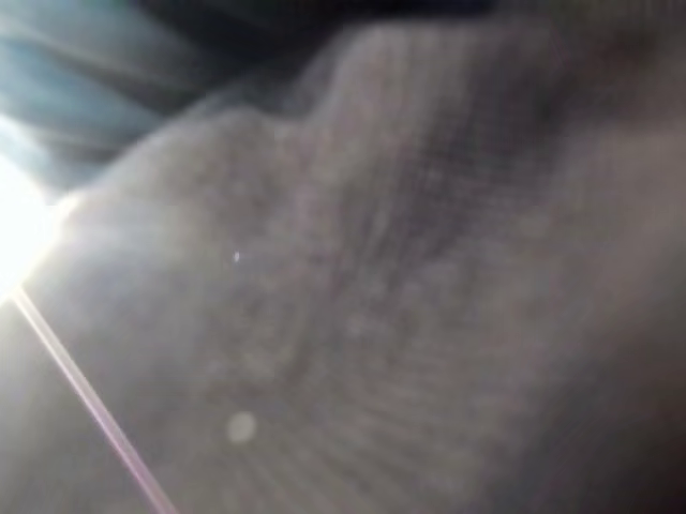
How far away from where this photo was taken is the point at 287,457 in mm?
116

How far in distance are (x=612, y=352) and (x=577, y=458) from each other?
0.037m

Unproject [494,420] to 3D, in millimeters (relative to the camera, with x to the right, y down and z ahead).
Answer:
(54, 48, 109)

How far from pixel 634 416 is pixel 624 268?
53 mm

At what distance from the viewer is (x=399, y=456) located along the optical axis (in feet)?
0.360

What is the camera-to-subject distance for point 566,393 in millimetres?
108

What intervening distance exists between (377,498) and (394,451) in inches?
0.57

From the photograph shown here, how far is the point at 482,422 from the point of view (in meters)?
0.109

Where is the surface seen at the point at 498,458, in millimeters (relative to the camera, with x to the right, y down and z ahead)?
(51, 56, 101)

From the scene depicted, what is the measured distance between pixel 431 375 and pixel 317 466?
1.97 inches

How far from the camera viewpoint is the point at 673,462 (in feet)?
0.283

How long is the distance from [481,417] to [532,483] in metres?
0.021

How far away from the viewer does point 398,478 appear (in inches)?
4.18

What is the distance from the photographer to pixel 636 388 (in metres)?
0.101

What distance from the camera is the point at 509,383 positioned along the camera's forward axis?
0.114 m

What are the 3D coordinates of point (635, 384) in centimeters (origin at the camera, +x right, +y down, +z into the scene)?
(9.3, 3.4, 10.2)

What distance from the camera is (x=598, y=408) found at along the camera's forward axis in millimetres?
102

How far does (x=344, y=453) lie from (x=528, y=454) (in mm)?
56
